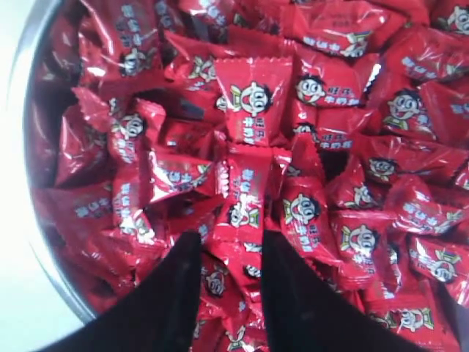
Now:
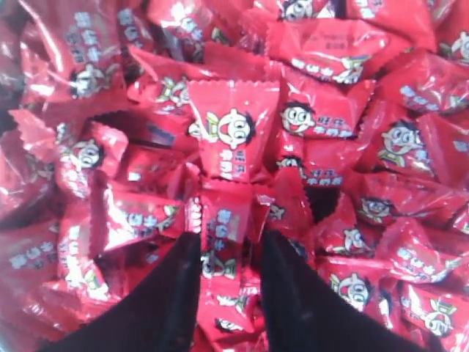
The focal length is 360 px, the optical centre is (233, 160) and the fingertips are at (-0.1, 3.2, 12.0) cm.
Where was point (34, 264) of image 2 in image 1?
[94, 214]
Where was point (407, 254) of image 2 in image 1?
[411, 208]
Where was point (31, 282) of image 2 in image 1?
[92, 230]
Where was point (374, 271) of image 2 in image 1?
[381, 222]
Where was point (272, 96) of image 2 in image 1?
[286, 70]
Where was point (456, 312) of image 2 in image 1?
[459, 261]
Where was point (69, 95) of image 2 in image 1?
[119, 74]
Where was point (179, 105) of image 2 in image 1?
[207, 81]
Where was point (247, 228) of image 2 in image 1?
[268, 184]
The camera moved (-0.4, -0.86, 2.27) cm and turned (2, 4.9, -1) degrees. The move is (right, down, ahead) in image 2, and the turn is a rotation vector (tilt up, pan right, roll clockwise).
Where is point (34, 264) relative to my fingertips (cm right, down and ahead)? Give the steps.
Match in image 1: (94, 214)
Lens distortion: small
Corrected for the turn = (94, 214) rotated by (-2, -4.9, 1) degrees = (55, 226)
Parallax in y = 226 − 264 = -38 px
Pixels from centre = 226 − 160 = 66 px
Depth = (focal length × move down − pixels from centre × move ahead) / parallax = (360 × (-0.86) − 66 × 2.27) / (-38) = (-309.6 − 149.82) / (-38) = -459.42 / (-38) = 12.1 cm
Right of the camera = (x − centre x) × depth / focal length = (34 − 233) × 12.1 / 360 = -6.7 cm
Down from the camera = (y − centre y) × depth / focal length = (264 − 160) × 12.1 / 360 = 3.5 cm
From the fingertips = (right, down, depth) − fingertips = (-6.7, 3.5, 12.1) − (-0.1, 3.2, 12.0) = (-6.6, 0.3, 0.1) cm
Between the fingers? no
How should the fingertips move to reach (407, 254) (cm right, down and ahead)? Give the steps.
Match in image 1: (411, 208)
Lens distortion: small
Corrected for the turn = (411, 208) rotated by (-2, -4.9, 1) degrees = (374, 222)
Parallax in x = 374 − 407 = -33 px
Pixels from centre = 374 − 233 = 141 px
Depth = (focal length × move right − pixels from centre × move ahead) / parallax = (360 × (-0.4) − 141 × 2.27) / (-33) = (-144 − 320.07) / (-33) = -464.07 / (-33) = 14.1 cm
Right of the camera = (x − centre x) × depth / focal length = (407 − 233) × 14.1 / 360 = 6.8 cm
Down from the camera = (y − centre y) × depth / focal length = (254 − 160) × 14.1 / 360 = 3.7 cm
From the fingertips = (right, down, depth) − fingertips = (6.8, 3.7, 14.1) − (-0.1, 3.2, 12.0) = (6.9, 0.5, 2.1) cm
Between the fingers? no
